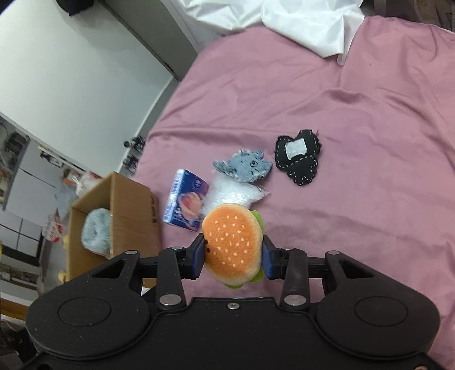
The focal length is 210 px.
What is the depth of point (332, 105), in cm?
23.4
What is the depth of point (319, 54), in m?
0.272
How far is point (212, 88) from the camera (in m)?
0.374
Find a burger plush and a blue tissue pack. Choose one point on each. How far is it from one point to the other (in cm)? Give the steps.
Burger plush: pixel (232, 244), depth ≈ 12.1 cm
Blue tissue pack: pixel (186, 203), depth ≈ 25.5 cm
Offset in the image plane ≈ 5.8 cm
Depth offset = 25.5 - 12.1 = 13.4 cm
Total distance = √(offset in the image plane² + depth offset²) = √(5.8² + 13.4²) = 14.6 cm
